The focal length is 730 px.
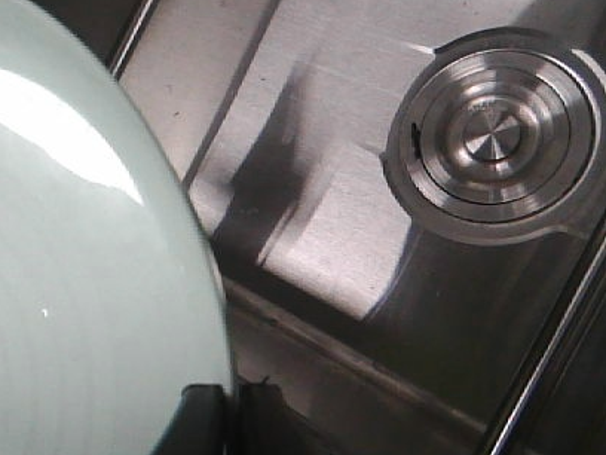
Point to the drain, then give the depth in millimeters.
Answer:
(496, 137), 453 millimeters

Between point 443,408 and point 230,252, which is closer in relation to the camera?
point 443,408

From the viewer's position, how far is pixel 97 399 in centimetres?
14.4

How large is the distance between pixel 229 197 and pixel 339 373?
0.464 ft

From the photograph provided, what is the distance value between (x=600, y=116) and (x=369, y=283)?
0.531ft

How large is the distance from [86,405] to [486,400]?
333mm

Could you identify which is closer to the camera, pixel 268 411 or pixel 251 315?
pixel 268 411

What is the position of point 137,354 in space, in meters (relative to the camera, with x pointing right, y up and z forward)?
(-0.033, -0.025, 0.141)

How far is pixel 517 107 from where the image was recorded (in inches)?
17.75

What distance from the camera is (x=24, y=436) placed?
14.8 centimetres

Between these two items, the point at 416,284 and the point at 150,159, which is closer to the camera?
the point at 150,159

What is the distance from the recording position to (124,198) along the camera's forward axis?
0.463ft

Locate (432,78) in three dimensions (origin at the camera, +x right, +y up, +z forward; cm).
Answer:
(7.9, 9.2, 46.8)

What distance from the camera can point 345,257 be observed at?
475 millimetres

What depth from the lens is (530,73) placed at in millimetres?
452

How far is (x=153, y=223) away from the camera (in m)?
0.137

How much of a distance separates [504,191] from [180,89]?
222mm

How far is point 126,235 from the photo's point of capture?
14.2 cm
